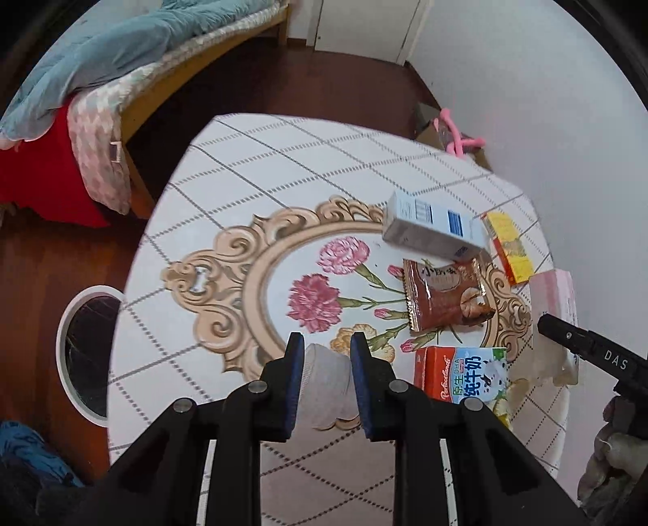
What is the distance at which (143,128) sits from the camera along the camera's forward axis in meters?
0.817

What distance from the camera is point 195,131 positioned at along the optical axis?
0.839 metres

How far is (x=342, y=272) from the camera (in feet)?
0.698

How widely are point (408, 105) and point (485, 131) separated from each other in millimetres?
625

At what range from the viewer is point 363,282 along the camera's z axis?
0.699ft

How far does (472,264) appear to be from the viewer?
220mm

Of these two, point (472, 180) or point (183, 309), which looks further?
point (472, 180)

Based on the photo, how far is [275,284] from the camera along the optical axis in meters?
0.199

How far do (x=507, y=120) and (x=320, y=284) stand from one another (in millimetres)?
1077

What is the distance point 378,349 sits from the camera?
0.192 meters

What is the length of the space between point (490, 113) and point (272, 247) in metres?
1.178

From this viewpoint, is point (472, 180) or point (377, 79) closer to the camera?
point (472, 180)

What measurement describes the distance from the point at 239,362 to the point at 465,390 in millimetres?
176

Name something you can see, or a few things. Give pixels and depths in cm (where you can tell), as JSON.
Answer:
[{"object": "brown wrapper", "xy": [445, 295], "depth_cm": 20.1}, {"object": "white-rimmed bin", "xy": [87, 352]}, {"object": "milk carton", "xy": [462, 380], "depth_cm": 15.9}, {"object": "blue-and-white box", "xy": [433, 226], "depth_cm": 20.9}, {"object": "crumpled grey-white wad", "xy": [326, 384]}, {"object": "table", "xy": [283, 170], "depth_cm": 24.9}]

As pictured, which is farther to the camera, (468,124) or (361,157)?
(468,124)

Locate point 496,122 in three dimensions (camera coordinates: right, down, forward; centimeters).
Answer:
(72.6, -65.0, 72.6)

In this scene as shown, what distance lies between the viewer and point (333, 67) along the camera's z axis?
1.321m

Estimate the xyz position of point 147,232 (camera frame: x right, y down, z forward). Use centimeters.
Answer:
(-17.6, -4.2, 19.6)
